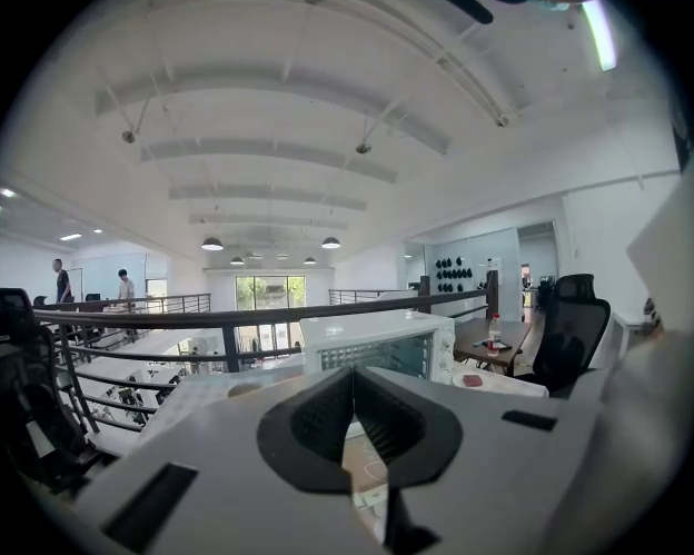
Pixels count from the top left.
| range to the spot at pixel (329, 279) | 6.72 meters |
| distance between the spot at pixel (207, 379) and the spot at pixel (393, 305) | 1.20 meters |
| spatial distance the spot at pixel (280, 336) to the spot at pixel (329, 279) | 3.46 meters |
| the spot at pixel (331, 184) behind the spot at pixel (207, 379) (depth) | 3.30 meters |
| depth of the spot at pixel (280, 336) | 7.05 meters |
